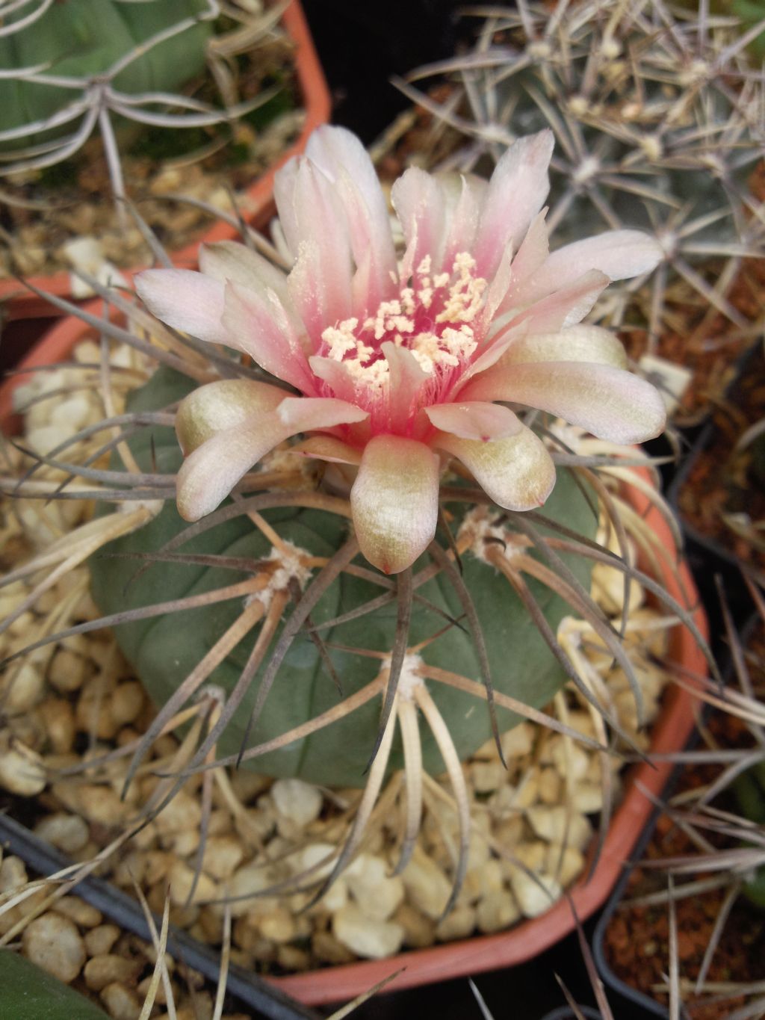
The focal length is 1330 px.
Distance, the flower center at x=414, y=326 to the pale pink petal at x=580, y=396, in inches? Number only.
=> 1.0
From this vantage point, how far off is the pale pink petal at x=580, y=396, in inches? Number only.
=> 4.8
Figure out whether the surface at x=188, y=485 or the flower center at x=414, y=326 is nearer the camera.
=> surface at x=188, y=485
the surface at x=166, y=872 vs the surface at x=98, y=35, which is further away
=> surface at x=98, y=35
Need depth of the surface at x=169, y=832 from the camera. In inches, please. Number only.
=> 7.3
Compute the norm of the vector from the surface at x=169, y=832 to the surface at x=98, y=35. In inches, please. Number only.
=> 4.9
